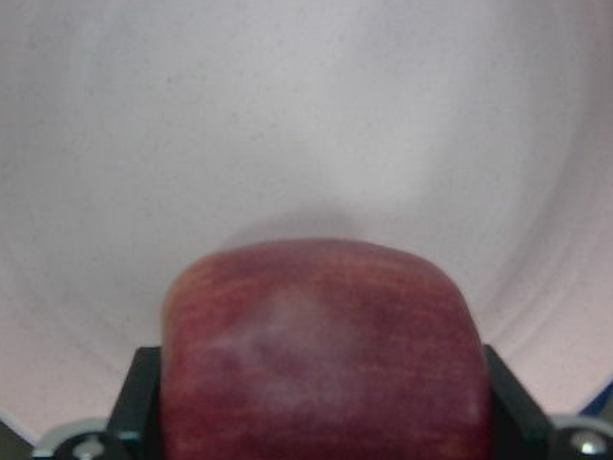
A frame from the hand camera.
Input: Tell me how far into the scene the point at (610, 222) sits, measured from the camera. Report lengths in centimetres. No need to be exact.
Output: roughly 18 cm
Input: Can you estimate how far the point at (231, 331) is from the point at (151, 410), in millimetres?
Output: roughly 21 mm
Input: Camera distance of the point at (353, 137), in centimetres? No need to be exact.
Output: roughly 17 cm
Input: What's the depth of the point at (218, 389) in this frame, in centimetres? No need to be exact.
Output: roughly 12 cm
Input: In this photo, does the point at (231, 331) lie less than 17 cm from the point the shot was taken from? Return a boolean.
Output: true
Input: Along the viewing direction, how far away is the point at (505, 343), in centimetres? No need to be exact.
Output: roughly 19 cm
